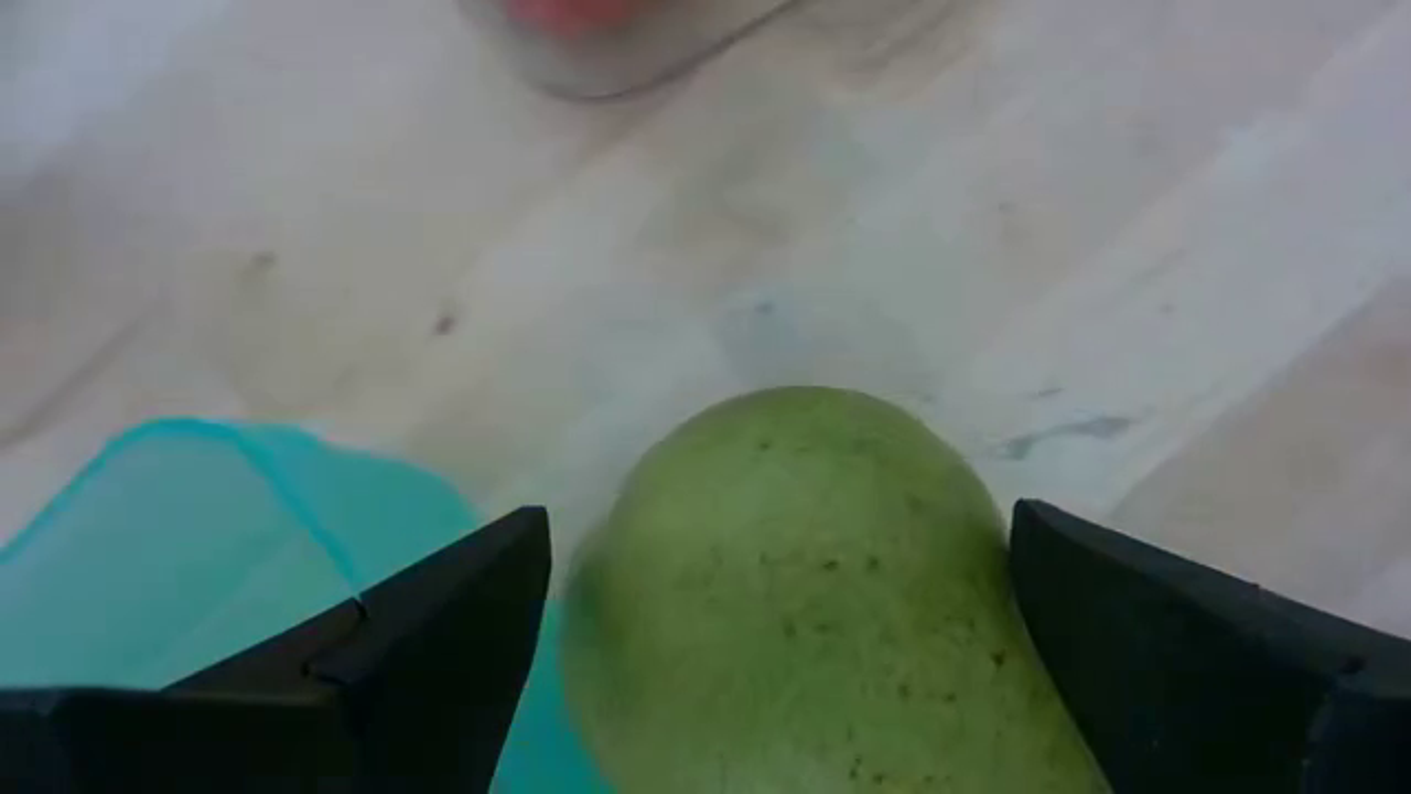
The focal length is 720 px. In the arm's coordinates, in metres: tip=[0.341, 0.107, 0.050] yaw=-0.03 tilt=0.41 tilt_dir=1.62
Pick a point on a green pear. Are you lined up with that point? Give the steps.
Green pear: at (816, 596)
Going straight down, the gripper lands at: (777, 527)
Gap right in the image ≈ 0.004 m
Gap up in the image ≈ -0.008 m
Image right, in the arm's axes = (cos(yaw), sin(yaw)) = (cos(-0.03), sin(-0.03)) = (1.000, -0.030)
Image up, in the arm's axes = (-sin(yaw), cos(yaw)) = (0.030, 1.000)
Move = gap right × image right + gap up × image up = 0.004 × (1.000, -0.030) + (-0.008) × (0.030, 1.000) = (0.004, -0.008) m
New position = tip + move = (0.341, 0.107) + (0.004, -0.008) = (0.345, 0.099) m
Length of the move = √(0.004² + (-0.008)²) = 0.009 m
Lined up (within 0.02 m)? 0.009 < 0.02, so yes
